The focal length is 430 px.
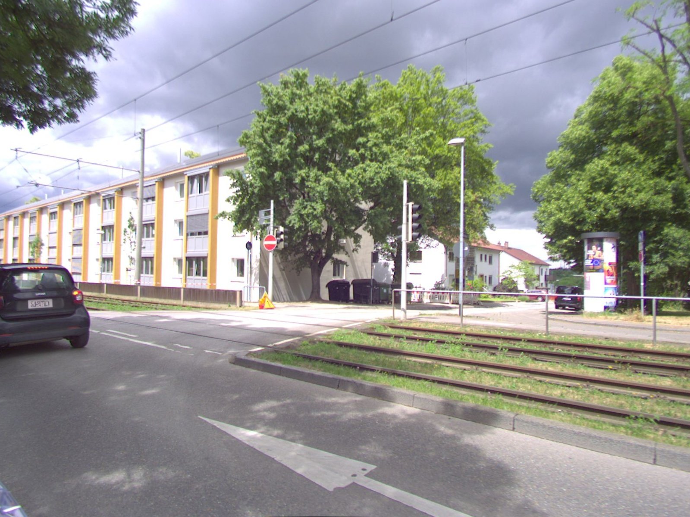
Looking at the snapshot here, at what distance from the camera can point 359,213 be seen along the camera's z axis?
882 inches

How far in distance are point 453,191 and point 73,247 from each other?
116 feet

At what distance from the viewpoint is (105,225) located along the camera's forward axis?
35.6m

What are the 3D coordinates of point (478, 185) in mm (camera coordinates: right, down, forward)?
(9884, -5259, 32784)

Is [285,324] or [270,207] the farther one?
[270,207]

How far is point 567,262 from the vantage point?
28.4 m

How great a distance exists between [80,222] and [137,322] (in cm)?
3443

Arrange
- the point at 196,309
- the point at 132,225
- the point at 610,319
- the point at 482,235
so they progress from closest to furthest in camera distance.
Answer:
the point at 196,309 < the point at 610,319 < the point at 132,225 < the point at 482,235

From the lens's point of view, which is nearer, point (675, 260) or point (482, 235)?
point (675, 260)

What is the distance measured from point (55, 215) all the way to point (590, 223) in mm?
47658

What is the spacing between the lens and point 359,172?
20.0 m

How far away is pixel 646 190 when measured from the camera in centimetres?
2200

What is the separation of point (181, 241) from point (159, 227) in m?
2.72

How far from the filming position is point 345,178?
1963 centimetres

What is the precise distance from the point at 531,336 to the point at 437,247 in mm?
37054

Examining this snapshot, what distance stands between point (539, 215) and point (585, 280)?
4798mm

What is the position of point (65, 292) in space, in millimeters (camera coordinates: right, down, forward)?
(-4652, 546, 6878)

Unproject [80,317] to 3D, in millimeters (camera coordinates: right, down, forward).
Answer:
(-4510, 979, 7072)

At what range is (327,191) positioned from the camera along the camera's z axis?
19.4 meters

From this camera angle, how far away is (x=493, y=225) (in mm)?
36926

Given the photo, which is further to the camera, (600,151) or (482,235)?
(482,235)

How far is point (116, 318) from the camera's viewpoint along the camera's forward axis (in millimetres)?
12104

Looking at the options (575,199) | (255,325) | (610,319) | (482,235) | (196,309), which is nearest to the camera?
(255,325)
